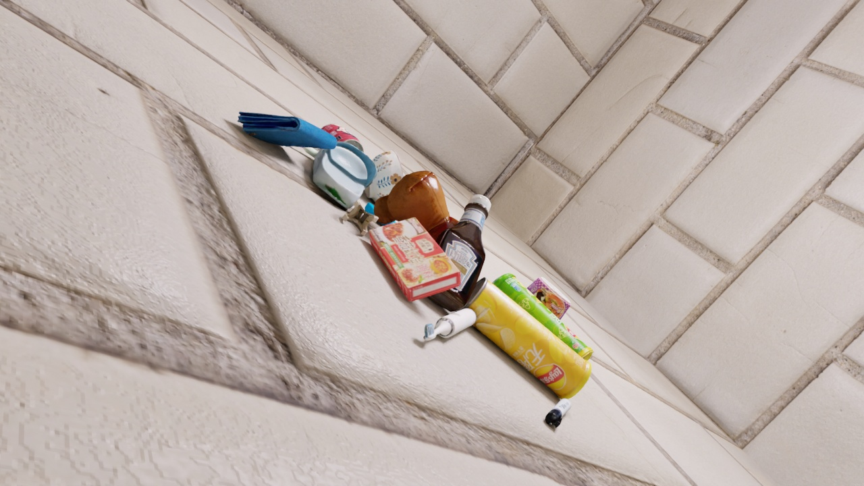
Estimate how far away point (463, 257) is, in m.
0.90
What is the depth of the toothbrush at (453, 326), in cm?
78.7
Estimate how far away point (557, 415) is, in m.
0.83
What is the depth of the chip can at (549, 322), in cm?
114.0
